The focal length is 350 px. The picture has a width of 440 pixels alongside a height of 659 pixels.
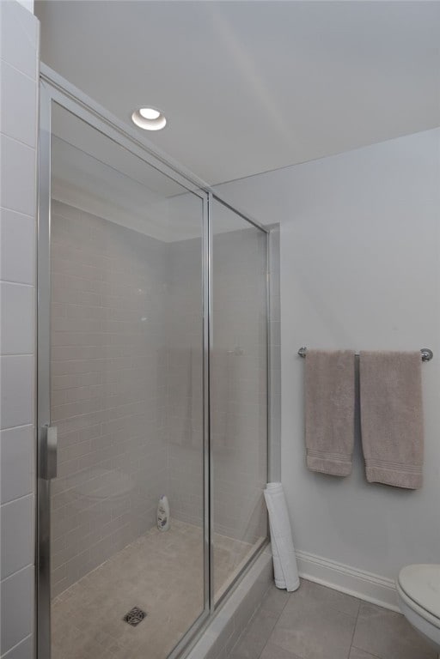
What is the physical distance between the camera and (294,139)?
5.63 ft

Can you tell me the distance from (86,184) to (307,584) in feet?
7.11

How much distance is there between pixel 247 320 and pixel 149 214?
74 centimetres

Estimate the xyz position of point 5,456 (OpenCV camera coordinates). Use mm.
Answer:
(-440, 260, 721)

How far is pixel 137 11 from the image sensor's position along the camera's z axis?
1.03 meters

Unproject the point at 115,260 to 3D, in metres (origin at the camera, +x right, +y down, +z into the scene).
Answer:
(-0.42, -0.28, 1.42)

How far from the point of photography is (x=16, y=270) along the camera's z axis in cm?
75

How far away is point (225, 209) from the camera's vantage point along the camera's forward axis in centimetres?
177

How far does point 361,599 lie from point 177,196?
213cm

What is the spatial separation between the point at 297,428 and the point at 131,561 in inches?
40.7

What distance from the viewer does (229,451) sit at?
1.76 metres

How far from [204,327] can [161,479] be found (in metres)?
0.71

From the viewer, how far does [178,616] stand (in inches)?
54.4

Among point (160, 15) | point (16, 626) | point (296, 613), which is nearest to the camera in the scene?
point (16, 626)

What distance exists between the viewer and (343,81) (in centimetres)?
132

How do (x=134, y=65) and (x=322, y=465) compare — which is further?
(x=322, y=465)

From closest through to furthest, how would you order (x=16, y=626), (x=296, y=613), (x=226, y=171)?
(x=16, y=626)
(x=296, y=613)
(x=226, y=171)

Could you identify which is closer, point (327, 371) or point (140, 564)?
point (140, 564)

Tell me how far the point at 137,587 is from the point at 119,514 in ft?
0.87

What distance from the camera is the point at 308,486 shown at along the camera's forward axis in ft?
6.29

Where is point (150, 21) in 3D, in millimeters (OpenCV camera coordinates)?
(-210, -934, 1064)

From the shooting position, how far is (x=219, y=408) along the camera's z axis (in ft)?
5.62

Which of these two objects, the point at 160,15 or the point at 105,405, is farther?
the point at 105,405
